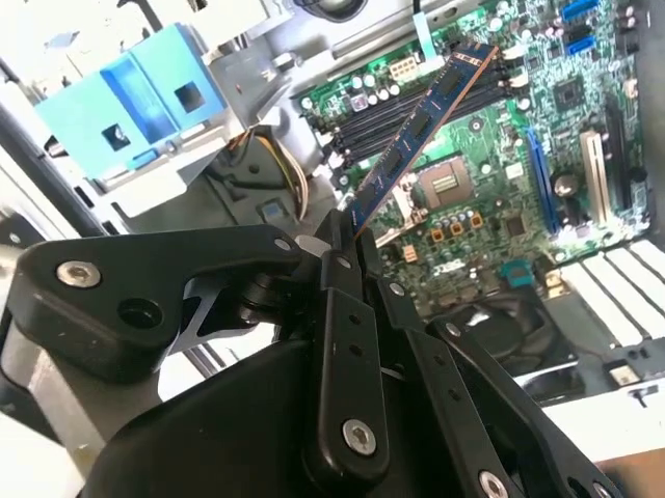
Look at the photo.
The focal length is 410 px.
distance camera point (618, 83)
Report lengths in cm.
about 31.5 cm
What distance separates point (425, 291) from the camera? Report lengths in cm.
about 42.0 cm
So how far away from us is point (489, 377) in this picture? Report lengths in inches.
about 3.9 in
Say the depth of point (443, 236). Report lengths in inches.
about 14.9 in
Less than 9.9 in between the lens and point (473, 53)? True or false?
true
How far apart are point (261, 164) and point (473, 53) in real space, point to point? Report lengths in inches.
about 10.1 in
